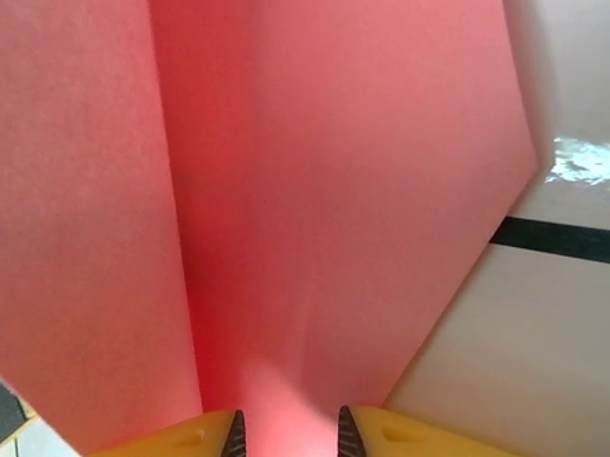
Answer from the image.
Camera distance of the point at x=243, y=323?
I'd say 10.6 centimeters.

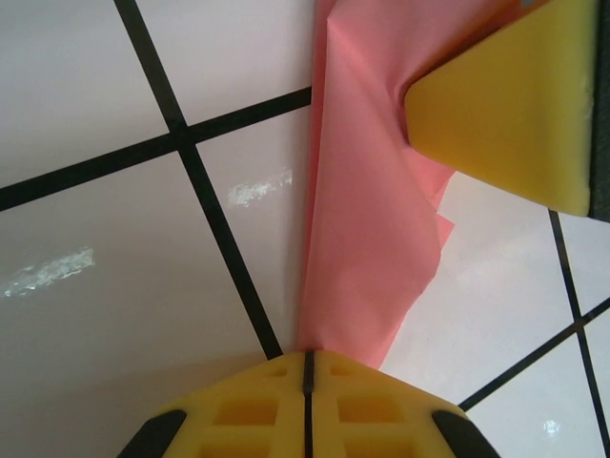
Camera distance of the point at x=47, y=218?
I'd say 7.3 centimeters.

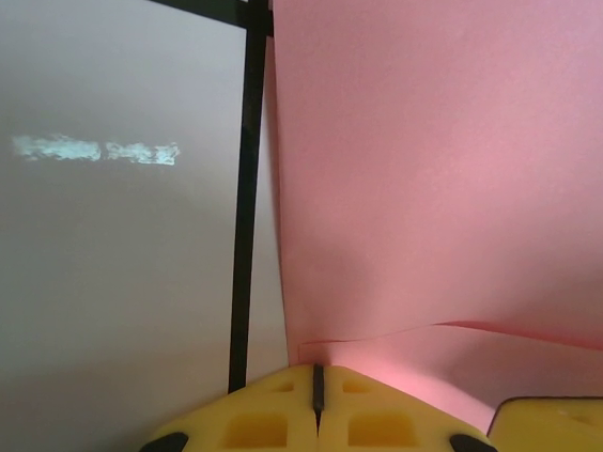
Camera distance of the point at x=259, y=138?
I'd say 7.2 centimeters.

